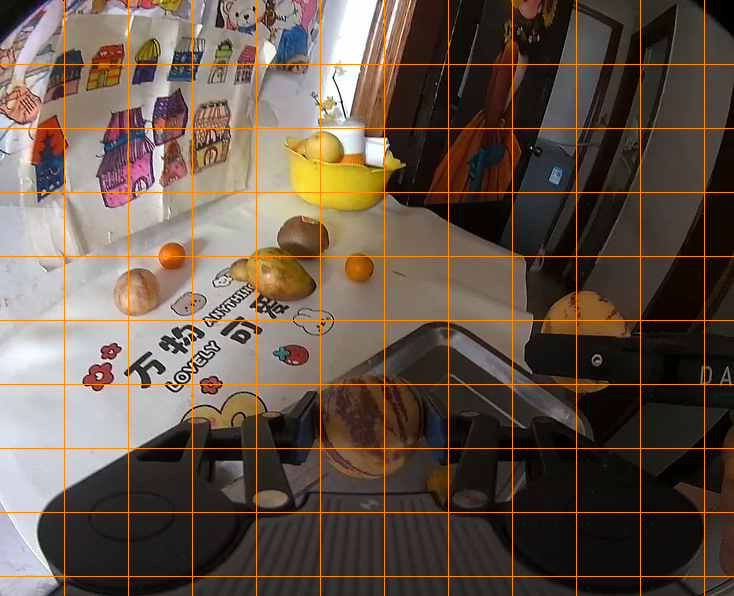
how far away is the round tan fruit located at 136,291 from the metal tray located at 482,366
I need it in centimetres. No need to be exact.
35 centimeters

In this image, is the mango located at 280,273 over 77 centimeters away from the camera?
no

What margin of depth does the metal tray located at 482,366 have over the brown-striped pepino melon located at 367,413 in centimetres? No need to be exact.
20 centimeters

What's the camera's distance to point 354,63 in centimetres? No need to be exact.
54 centimeters

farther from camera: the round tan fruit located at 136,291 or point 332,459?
the round tan fruit located at 136,291

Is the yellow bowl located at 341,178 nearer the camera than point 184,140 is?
no

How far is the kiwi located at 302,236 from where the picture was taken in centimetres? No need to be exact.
40 centimeters

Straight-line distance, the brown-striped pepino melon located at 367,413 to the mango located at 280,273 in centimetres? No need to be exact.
23 centimeters

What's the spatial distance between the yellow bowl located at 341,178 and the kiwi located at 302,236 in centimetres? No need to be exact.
16 centimeters

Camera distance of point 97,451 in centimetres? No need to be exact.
17 centimeters

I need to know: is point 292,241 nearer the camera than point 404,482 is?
no

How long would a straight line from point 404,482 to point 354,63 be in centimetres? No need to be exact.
70 centimeters

